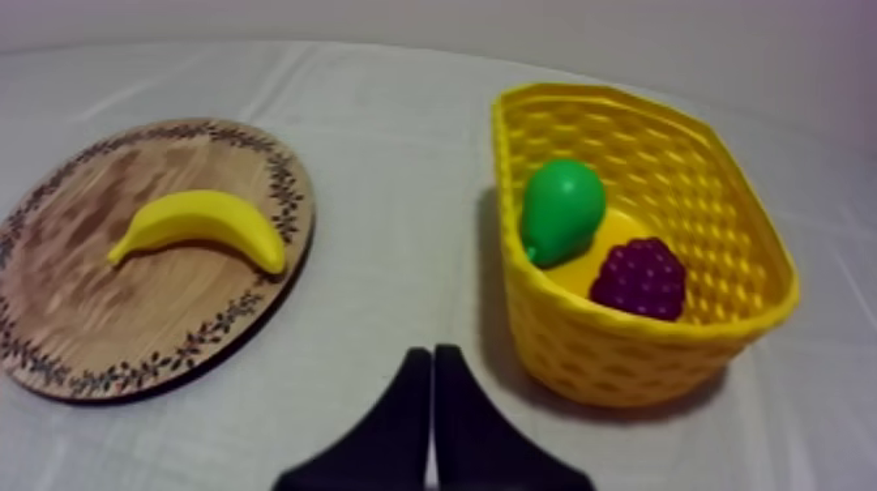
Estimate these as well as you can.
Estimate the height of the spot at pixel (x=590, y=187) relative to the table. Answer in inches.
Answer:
2.1 in.
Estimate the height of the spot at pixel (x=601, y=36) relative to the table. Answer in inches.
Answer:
2.1 in.
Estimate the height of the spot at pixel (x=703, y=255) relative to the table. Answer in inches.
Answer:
1.5 in.
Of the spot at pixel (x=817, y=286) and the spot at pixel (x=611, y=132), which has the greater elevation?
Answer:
The spot at pixel (x=611, y=132).
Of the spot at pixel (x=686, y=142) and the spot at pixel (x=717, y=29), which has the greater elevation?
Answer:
The spot at pixel (x=717, y=29).
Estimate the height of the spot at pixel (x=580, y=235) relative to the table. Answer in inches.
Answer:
1.0 in.
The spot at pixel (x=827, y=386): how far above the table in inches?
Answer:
0.0 in.
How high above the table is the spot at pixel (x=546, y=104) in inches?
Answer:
3.4 in.
